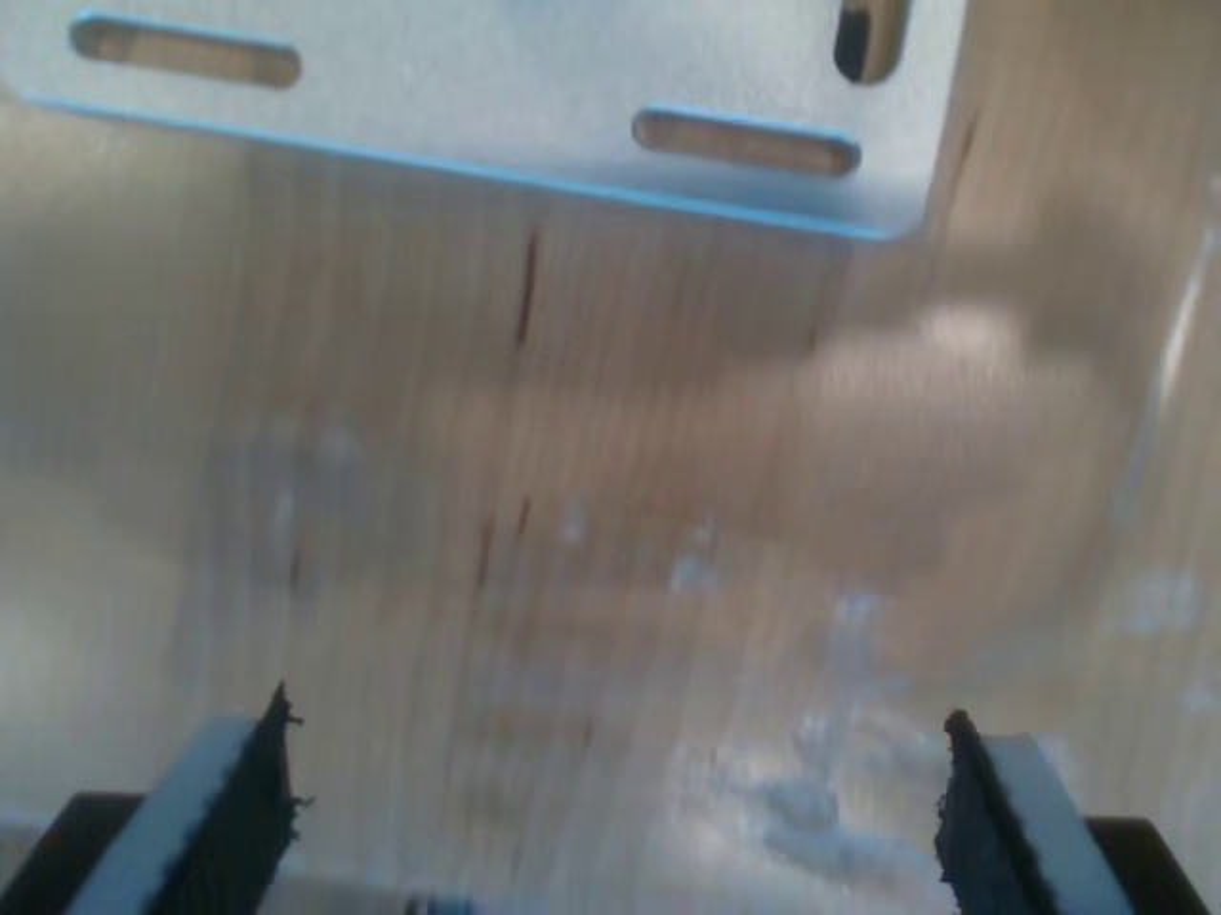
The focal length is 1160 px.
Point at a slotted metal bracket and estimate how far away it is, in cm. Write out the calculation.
Position in the image: (479, 98)
Endpoints: (124, 119), (943, 119)
Span in the image = 943 - 124 = 819 px
Physical span ≈ 11.2 cm
Distance from the camera = focal length × physical span / span in the image = 1160 × 11.2 / 819 = 15.9 cm
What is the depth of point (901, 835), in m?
0.180
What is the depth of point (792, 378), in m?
0.168
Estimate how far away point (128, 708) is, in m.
0.177
